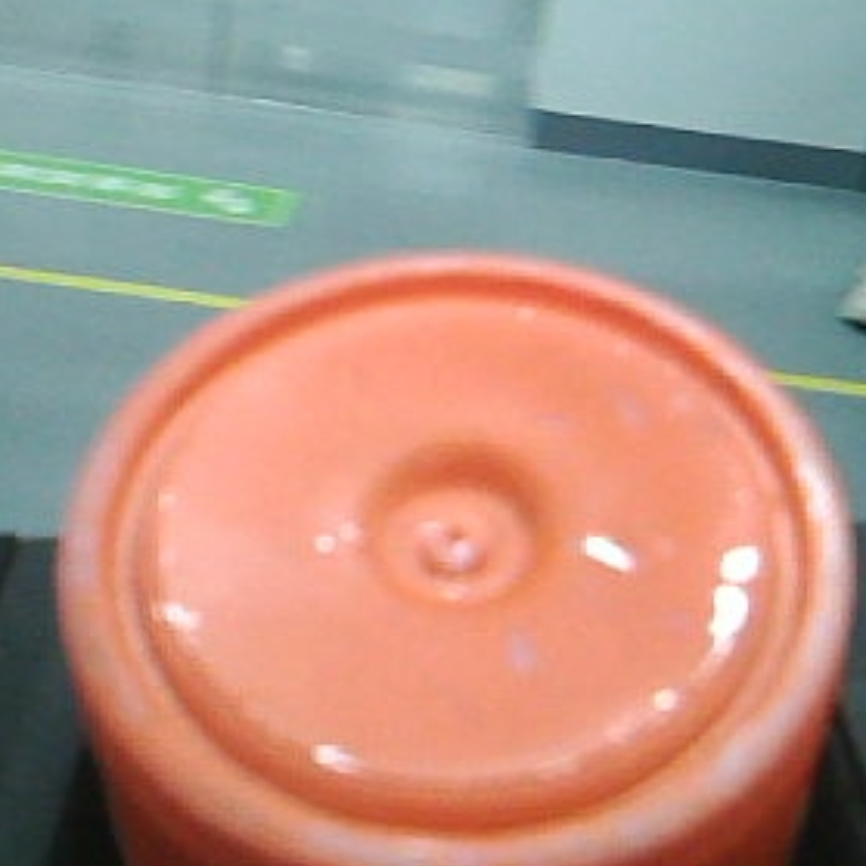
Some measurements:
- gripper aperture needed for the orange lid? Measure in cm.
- 4.2 cm.
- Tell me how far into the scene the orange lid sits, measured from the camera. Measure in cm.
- 8.7 cm.
